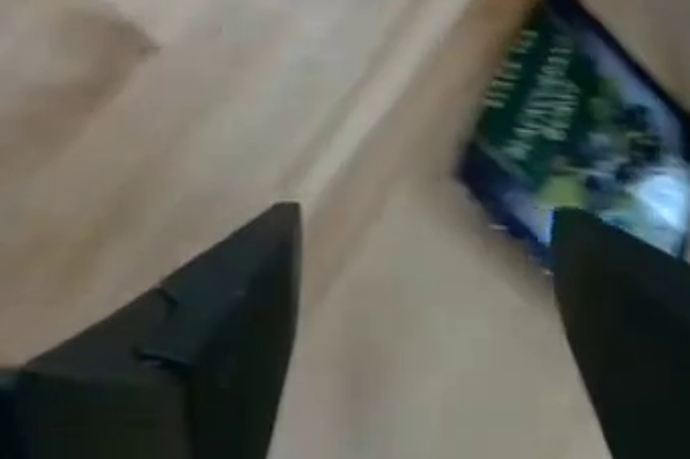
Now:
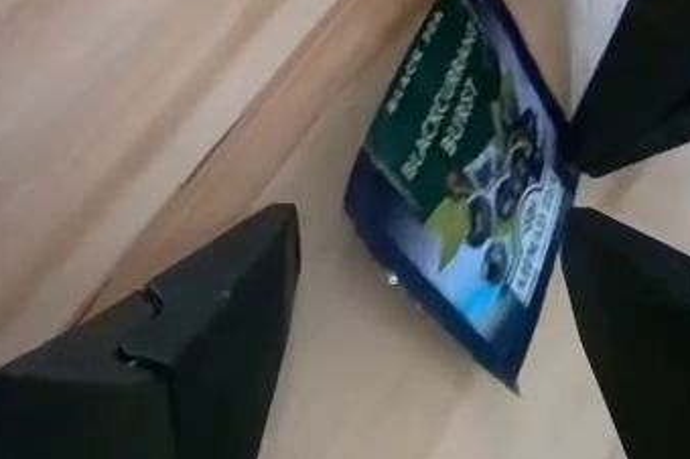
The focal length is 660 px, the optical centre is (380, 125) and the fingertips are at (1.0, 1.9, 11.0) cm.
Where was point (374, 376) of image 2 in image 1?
[486, 312]
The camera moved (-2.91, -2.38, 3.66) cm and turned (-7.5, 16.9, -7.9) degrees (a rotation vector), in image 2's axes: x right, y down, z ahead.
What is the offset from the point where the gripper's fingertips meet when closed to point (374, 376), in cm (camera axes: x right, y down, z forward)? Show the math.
Match in image 1: (486, 312)
Lens distortion: small
Corrected for the turn = (486, 312) rotated by (7.5, -16.9, 7.9) degrees = (270, 220)
Parallax in y = 220 - 376 = -156 px
Pixels from centre = 220 - 125 = 95 px
Depth = (focal length · move down - pixels from centre · move ahead) / parallax = (660 · (-2.38) - 95 · 3.66) / (-156) = (-1570.8 - 347.7) / (-156) = -1918.5 / (-156) = 12.3 cm
Right of the camera = (x - centre x) · depth / focal length = (374 - 380) · 12.3 / 660 = -0.1 cm
Down from the camera = (y - centre y) · depth / focal length = (376 - 125) · 12.3 / 660 = 4.7 cm
Offset = (right, down, depth) - fingertips = (-0.1, 4.7, 12.3) - (1.0, 1.9, 11.0) = (-1.1, 2.8, 1.3) cm
Between the fingers? no
